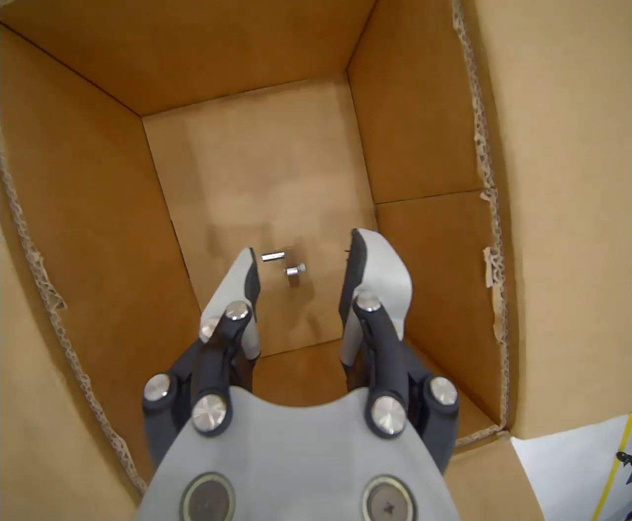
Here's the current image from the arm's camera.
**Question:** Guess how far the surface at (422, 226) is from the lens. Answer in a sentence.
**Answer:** In this image, the depth of the surface at (422, 226) is roughly 7.1 inches.

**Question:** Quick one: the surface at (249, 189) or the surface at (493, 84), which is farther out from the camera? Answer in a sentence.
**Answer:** Of the surface at (493, 84) and the surface at (249, 189), the camera is farther from the surface at (249, 189).

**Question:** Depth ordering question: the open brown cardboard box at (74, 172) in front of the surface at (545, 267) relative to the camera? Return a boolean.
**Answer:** false

